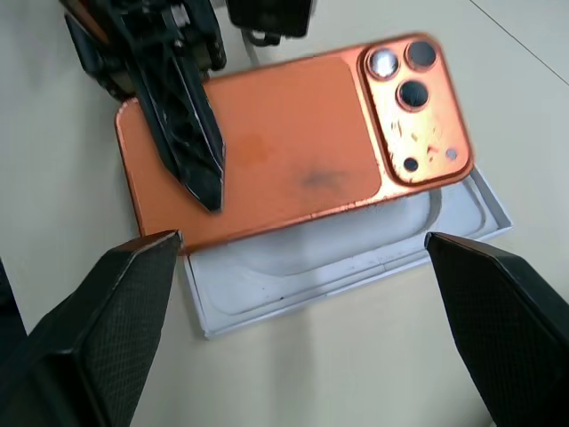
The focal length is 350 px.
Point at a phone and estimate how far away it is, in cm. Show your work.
Position in the image: (352, 128)
Edge pixels: (129, 184), (455, 99)
Size in pixels = √((455 − 129)² + (184 − 99)²) = 337 px
Real size ≈ 15.4 cm
Distance = focal length × real size / size in pixels = 350 × 15.4 / 337 = 16.0 cm
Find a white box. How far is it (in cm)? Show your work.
Position in the image: (250, 280)
Edge pixels: (193, 298), (497, 198)
Size in pixels = √((497 − 193)² + (298 − 198)²) = 320 px
Real size ≈ 18.9 cm
Distance = focal length × real size / size in pixels = 350 × 18.9 / 320 = 20.7 cm
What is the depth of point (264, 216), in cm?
14.7
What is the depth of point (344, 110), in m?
0.159
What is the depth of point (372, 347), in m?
0.179
